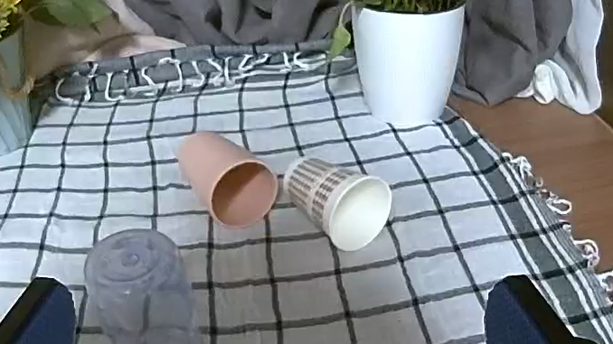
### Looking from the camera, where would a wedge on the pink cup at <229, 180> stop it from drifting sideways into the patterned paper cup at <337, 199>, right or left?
right

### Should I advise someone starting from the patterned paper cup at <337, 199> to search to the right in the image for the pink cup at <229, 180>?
no

